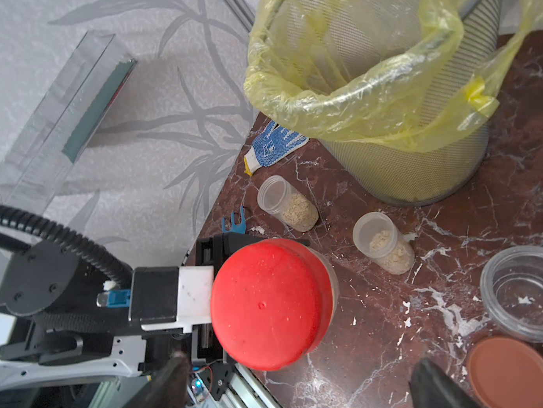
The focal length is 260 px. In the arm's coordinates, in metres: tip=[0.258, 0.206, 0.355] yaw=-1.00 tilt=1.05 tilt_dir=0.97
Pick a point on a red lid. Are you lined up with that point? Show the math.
Red lid: pixel (270, 288)
Where the gripper would land if lowered straight down: (446, 362)
Offset right in the picture ≈ -0.031 m
Offset up in the picture ≈ 0.034 m
Picture right, in the arm's axes = (cos(yaw), sin(yaw)) = (cos(-1.00), sin(-1.00)) = (0.540, -0.841)
Picture up, in the arm's axes = (-sin(yaw), cos(yaw)) = (0.841, 0.540)
Move = offset right · picture right + offset up · picture up = -0.031 · (0.540, -0.841) + 0.034 · (0.841, 0.540) = (0.012, 0.044) m
Goal = tip + move = (0.258, 0.206) + (0.012, 0.044) = (0.270, 0.250) m
Distance to move = √(0.012² + 0.044²) = 0.046 m
Lined up (within 0.02 m)? 0.046 ≥ 0.02, so no
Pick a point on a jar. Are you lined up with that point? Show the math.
Jar: pixel (281, 200)
Where the gripper would land if lowered straight down: (446, 362)
Offset right in the picture ≈ -0.187 m
Offset up in the picture ≈ 0.229 m
Picture right, in the arm's axes = (cos(yaw), sin(yaw)) = (cos(-1.00), sin(-1.00)) = (0.540, -0.841)
Picture up, in the arm's axes = (-sin(yaw), cos(yaw)) = (0.841, 0.540)
Move = offset right · picture right + offset up · picture up = -0.187 · (0.540, -0.841) + 0.229 · (0.841, 0.540) = (0.092, 0.281) m
Goal = tip + move = (0.258, 0.206) + (0.092, 0.281) = (0.350, 0.487) m
Distance to move = √(0.092² + 0.281²) = 0.296 m
Lined up (within 0.02 m)? 0.296 ≥ 0.02, so no
